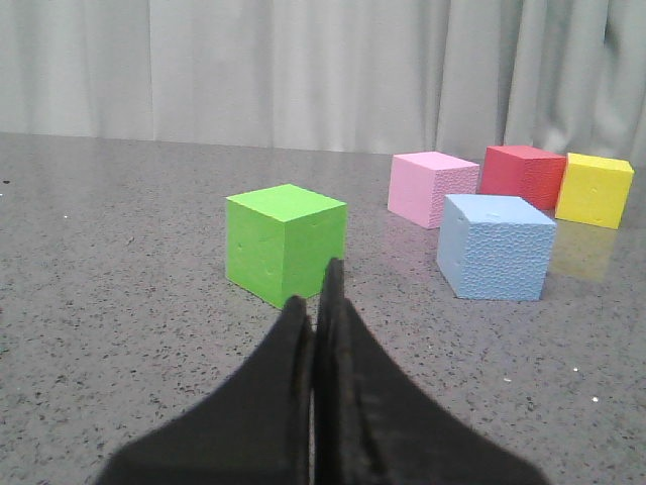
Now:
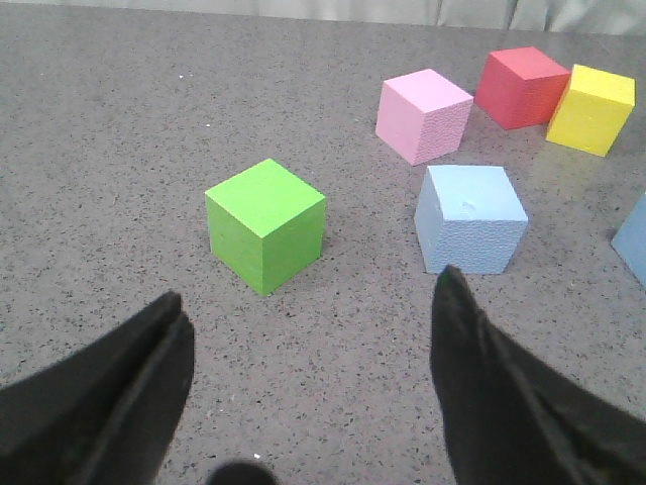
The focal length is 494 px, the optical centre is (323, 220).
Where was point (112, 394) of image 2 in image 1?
on the gripper
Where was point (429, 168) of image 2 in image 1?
[447, 196]
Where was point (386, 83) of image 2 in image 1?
[395, 157]
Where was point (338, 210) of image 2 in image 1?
[357, 254]
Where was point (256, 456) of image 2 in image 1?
hidden
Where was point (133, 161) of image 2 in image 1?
[151, 219]
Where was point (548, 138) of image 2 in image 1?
[558, 216]
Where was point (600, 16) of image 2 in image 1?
[581, 148]
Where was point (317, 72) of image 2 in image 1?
[328, 176]
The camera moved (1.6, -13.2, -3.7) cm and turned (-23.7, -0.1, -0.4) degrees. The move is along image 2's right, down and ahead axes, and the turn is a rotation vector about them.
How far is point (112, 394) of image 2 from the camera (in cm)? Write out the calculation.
In image 1: it moves with the camera, so can't triangulate
Depth ≈ 7.8 cm
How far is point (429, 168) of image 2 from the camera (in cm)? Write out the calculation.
In image 1: (447, 196)
Lens distortion: small
Without the rotation = (447, 196) rotated by (23.7, 0.1, 0.4) degrees = (463, -25)
Disparity in y = -25 - 168 = -193 px
Pixels from centre = -25 - 220 = -245 px
Depth = (focal length × move down - pixels from centre × move ahead) / disparity = (494 × (-13.2) - (-245) × (-3.7)) / (-193) = (-6520.8 - 906.5) / (-193) = -7427.3 / (-193) = 38.5 cm
